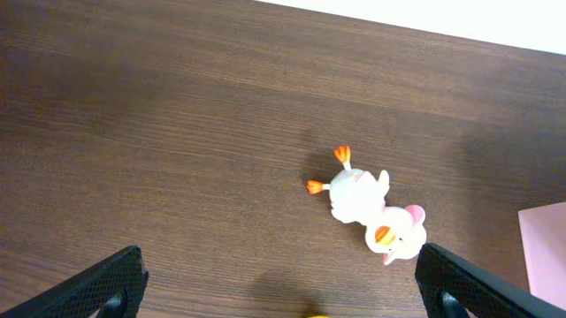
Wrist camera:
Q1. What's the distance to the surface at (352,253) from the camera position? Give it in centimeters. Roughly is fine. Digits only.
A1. 31

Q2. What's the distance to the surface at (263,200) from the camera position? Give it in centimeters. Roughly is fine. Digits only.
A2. 32

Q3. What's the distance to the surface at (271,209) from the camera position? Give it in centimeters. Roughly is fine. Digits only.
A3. 32

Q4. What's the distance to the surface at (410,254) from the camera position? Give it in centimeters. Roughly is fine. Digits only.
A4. 28

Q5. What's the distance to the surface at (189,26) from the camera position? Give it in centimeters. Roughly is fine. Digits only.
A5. 40

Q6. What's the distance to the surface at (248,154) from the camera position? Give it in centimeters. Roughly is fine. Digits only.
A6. 34

